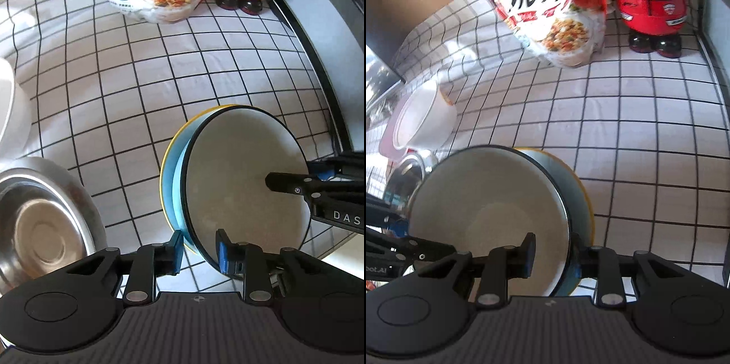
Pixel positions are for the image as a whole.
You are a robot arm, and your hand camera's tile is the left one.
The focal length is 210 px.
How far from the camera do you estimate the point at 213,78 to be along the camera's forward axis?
0.884 ft

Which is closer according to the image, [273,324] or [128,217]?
[273,324]

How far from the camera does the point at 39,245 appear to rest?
22.6cm

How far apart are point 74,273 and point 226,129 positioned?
5.50 inches

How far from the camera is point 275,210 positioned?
17.3 centimetres

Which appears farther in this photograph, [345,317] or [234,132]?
[234,132]

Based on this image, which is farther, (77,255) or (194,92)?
(194,92)

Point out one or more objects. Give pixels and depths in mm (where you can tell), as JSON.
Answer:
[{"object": "checked tablecloth", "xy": [141, 92], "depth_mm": 255}, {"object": "steel bowl", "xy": [35, 224], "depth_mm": 222}, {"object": "yellow-rimmed blue plate", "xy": [169, 179]}, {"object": "dark ledge", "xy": [323, 83], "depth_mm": 260}]

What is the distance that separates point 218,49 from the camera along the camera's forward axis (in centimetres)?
27.2

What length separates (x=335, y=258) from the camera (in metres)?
0.278

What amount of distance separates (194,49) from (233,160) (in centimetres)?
20.7

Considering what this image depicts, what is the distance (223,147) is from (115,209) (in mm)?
156

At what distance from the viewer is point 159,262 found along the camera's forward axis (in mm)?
96

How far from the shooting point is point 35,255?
0.224 meters

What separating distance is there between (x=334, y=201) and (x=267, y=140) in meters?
0.082

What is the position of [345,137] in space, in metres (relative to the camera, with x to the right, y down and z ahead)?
(0.260, -0.074, 0.256)

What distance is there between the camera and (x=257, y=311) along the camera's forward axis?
50 mm

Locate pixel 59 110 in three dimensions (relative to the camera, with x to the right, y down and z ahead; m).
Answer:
(-0.169, -0.097, 0.239)
